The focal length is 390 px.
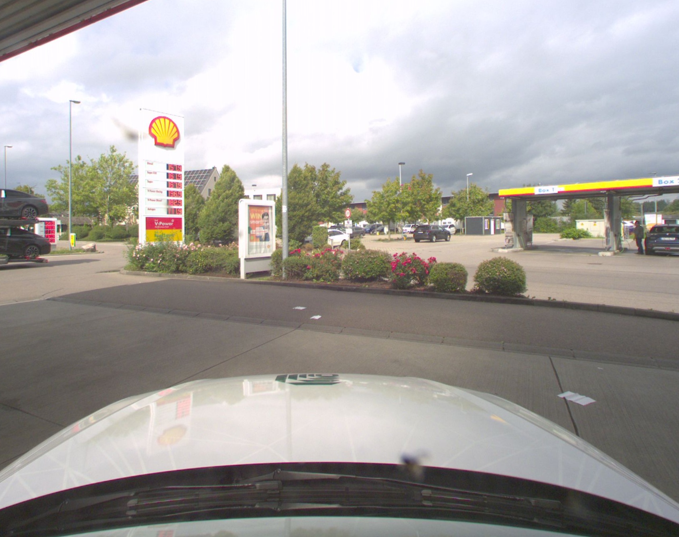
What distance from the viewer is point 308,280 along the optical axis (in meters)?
11.7

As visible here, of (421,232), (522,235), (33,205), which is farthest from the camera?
(421,232)

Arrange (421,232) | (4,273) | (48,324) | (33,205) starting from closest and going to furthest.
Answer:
(48,324) < (4,273) < (33,205) < (421,232)

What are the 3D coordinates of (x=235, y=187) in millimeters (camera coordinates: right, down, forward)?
(-9079, -6902, 32068)

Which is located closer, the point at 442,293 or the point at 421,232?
the point at 442,293

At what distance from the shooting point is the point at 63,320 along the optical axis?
6.82 metres

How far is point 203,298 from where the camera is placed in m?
8.98

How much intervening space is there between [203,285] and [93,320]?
4.47 meters

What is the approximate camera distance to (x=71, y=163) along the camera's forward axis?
62423 millimetres

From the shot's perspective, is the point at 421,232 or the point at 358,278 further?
the point at 421,232

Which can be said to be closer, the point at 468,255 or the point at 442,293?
the point at 442,293

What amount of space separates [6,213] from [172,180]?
25.1 feet

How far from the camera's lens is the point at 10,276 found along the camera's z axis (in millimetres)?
14365

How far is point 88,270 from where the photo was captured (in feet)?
54.6

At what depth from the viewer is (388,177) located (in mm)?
38346

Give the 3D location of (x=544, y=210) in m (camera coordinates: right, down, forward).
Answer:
(37.29, -10.85, 74.52)

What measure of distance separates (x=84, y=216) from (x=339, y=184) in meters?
66.5

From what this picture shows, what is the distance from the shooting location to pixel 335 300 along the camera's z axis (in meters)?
8.67

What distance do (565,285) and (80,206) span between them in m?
75.1

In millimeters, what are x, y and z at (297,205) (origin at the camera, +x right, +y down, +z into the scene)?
(-3003, -4299, 26110)

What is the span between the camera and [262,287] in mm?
10681

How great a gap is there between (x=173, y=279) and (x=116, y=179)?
183 ft

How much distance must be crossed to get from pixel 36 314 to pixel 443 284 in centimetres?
868
